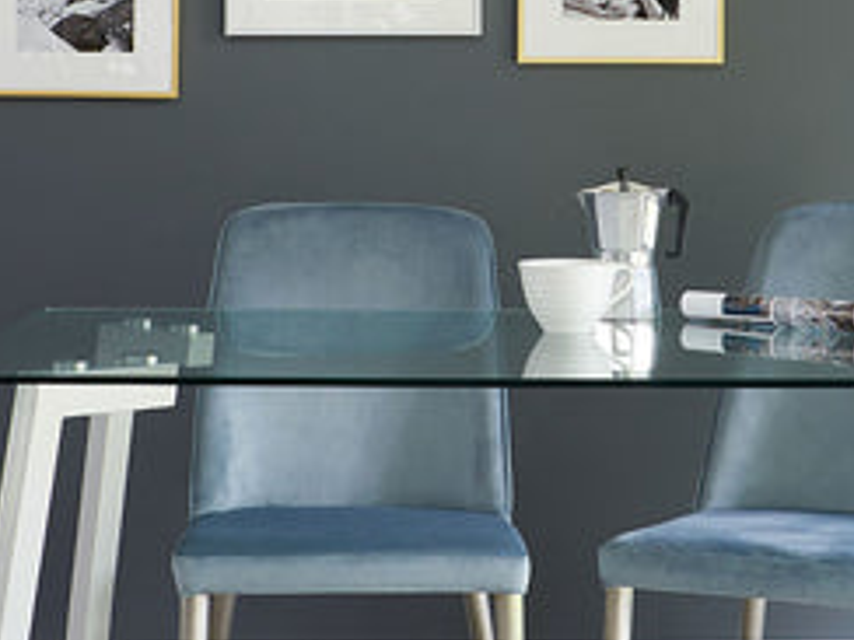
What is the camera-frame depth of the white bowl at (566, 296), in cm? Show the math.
Edge pixels: (521, 294), (627, 294)
Real size parallel to the image plane: about 12.7 cm
Size in the image = 627 - 521 = 106 px
Focal length: about 2490 px
Distance = focal length * real size / size in the image = 2490 * 12.7 / 106 = 298.3 cm
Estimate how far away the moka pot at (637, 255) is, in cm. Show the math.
Edge pixels: (625, 171), (625, 321)
Real size parallel to the image plane: about 19.2 cm
Size in the image = 321 - 171 = 150 px
Distance = focal length * real size / size in the image = 2490 * 19.2 / 150 = 318.7 cm
